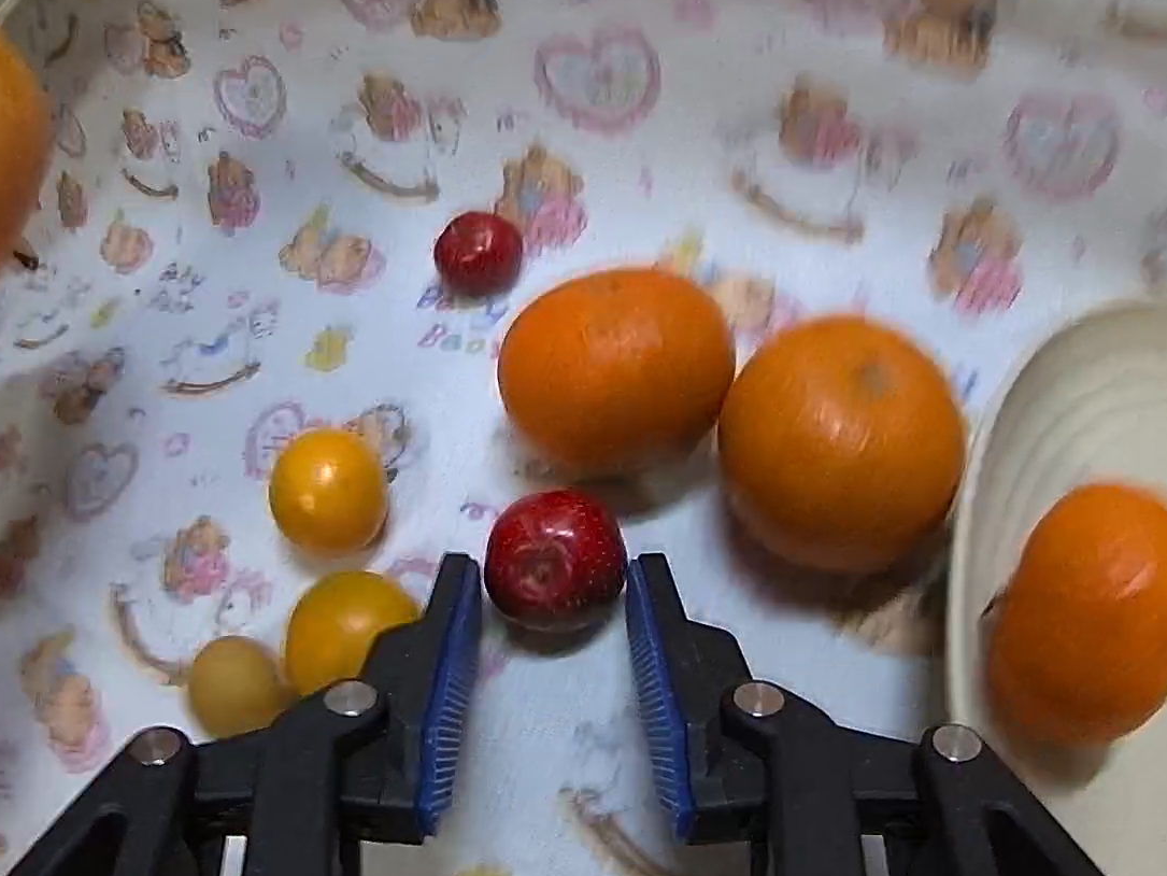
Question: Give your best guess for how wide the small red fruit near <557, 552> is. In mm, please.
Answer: 26 millimeters

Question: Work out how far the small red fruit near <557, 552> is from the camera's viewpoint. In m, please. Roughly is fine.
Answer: 0.12 meters

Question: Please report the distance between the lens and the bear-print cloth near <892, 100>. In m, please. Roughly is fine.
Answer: 0.14 meters

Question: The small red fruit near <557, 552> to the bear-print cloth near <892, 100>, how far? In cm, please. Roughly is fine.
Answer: 14 centimeters

